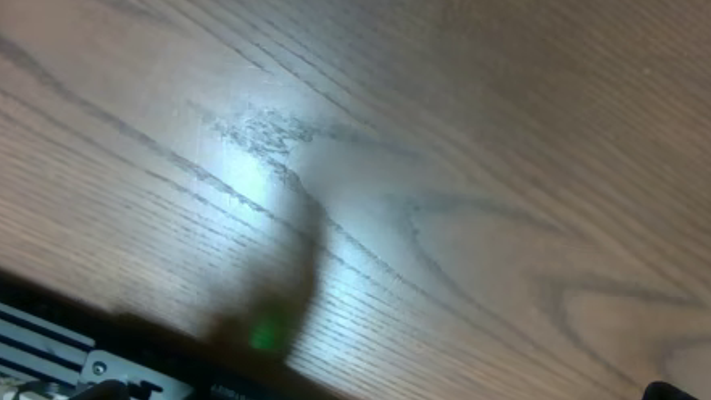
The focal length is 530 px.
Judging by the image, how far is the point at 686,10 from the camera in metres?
0.263

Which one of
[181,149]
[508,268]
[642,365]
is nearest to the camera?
[181,149]

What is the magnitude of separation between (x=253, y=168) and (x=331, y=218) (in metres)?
0.054

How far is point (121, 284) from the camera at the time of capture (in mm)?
348

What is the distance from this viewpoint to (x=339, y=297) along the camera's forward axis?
13.55 inches

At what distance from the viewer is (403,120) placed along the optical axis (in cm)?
29.3

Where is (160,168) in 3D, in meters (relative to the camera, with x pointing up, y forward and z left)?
(0.018, 0.313, 0.114)

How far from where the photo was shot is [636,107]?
0.284m

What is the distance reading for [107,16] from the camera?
0.280 meters

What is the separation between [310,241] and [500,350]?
0.154 m

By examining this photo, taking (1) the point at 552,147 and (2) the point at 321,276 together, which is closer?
(1) the point at 552,147

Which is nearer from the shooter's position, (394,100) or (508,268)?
(394,100)

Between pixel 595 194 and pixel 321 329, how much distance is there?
0.197 meters

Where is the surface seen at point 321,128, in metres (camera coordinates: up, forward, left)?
(0.040, 0.298, 0.018)

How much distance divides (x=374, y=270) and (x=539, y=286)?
0.353 feet

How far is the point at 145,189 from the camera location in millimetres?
319

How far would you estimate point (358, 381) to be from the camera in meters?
0.374

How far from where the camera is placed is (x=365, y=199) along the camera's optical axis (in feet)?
1.032

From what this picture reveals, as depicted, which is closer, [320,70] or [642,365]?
[320,70]

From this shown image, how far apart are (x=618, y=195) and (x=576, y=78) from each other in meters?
0.078

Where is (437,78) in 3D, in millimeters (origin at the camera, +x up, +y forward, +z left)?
(65, 284, -45)

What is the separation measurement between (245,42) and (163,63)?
47mm

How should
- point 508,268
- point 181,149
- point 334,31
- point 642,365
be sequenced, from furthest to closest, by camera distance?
point 642,365 > point 508,268 > point 181,149 > point 334,31
